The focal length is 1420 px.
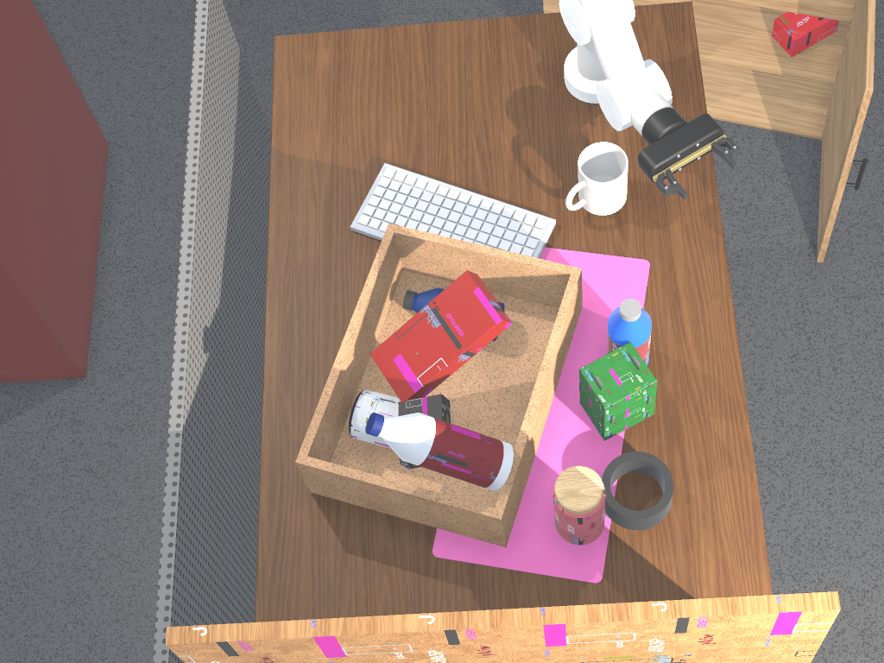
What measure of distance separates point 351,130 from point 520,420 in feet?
1.97

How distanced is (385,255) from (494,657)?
0.68m

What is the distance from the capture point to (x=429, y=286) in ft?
7.25

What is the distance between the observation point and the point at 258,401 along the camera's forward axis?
2472 millimetres

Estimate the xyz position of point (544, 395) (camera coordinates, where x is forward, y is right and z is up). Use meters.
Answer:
(2.010, 0.145, -0.091)

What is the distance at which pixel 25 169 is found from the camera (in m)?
2.96

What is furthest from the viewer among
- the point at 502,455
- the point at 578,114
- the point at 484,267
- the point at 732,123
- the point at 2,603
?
the point at 732,123

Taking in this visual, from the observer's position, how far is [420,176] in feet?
7.51

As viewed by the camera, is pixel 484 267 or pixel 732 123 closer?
pixel 484 267

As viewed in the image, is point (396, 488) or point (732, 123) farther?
point (732, 123)

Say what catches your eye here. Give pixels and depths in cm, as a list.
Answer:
- keyboard [449, 213]: 225.2 cm

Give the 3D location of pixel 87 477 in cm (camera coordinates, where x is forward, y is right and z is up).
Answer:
(314.3, -78.6, -32.5)

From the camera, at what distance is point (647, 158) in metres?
2.12

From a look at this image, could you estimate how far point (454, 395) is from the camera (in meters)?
2.12

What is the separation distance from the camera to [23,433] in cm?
320.8

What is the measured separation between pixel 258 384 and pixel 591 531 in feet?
2.53

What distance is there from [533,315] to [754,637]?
69.6 centimetres

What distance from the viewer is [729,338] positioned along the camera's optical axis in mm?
2124
